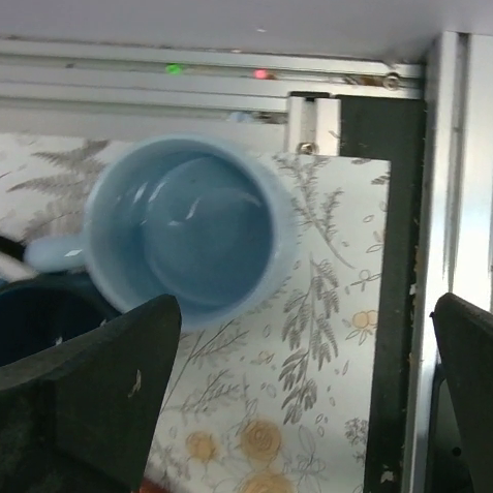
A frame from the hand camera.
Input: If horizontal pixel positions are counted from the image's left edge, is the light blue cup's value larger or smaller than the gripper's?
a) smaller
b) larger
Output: a)
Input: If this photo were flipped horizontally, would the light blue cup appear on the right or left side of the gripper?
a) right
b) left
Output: a)
